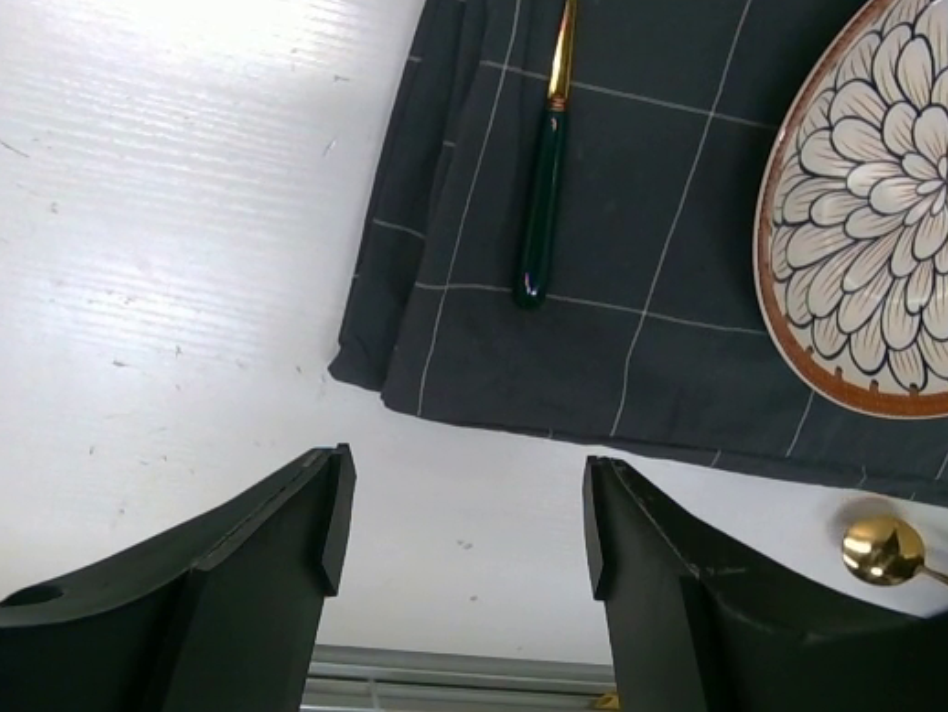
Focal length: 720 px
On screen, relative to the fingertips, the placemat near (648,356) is higher.
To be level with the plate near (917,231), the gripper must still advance 0.18 meters.
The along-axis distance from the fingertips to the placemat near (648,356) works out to 0.15 meters.
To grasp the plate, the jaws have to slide right.
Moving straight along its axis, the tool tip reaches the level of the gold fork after 0.15 meters.
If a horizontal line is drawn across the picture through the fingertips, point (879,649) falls below it.
